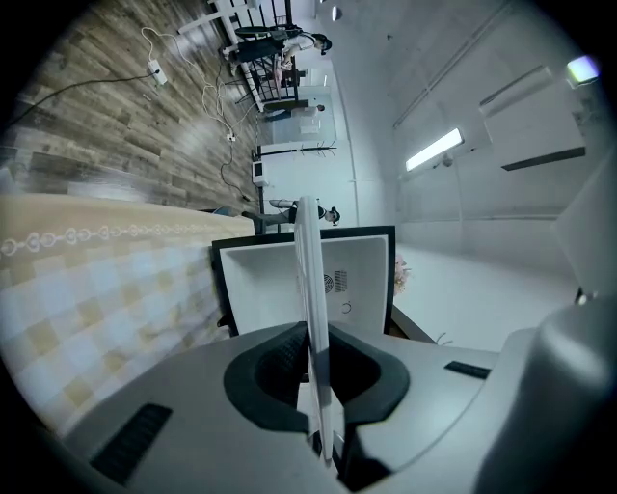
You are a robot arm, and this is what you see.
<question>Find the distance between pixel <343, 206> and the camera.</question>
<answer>About 3.05 metres</answer>
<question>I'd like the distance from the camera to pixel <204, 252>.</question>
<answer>About 0.35 metres</answer>
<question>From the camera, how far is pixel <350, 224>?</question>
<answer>About 3.08 metres</answer>
